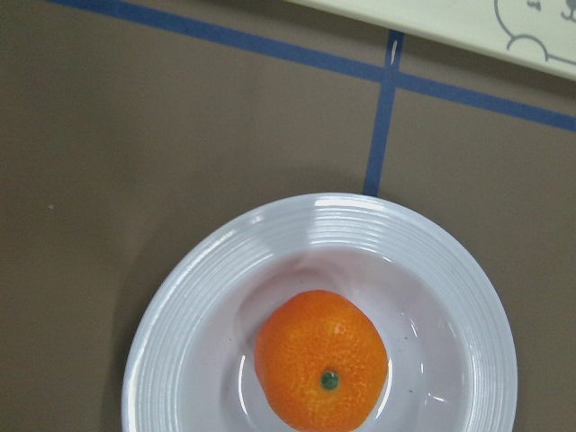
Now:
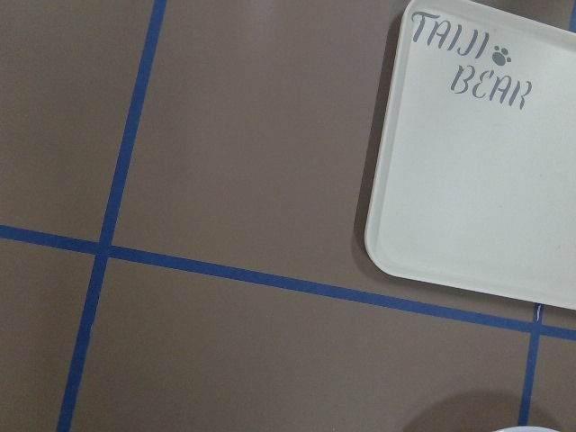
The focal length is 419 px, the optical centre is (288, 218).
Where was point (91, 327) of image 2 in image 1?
out of view
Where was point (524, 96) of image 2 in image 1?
out of view
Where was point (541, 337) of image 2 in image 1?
[396, 90]
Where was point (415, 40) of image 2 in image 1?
out of view
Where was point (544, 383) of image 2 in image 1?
[398, 159]
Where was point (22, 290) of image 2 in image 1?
out of view
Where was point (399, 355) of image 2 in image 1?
[158, 98]
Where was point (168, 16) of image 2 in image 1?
out of view
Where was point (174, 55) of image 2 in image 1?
out of view
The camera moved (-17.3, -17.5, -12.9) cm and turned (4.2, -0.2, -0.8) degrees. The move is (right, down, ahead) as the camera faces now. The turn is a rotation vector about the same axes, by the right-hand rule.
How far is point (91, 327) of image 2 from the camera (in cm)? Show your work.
In image 1: out of view, so can't triangulate
Estimated depth ≈ 33.6 cm
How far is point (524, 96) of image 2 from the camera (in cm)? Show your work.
In image 1: out of view, so can't triangulate
Estimated depth ≈ 40.9 cm
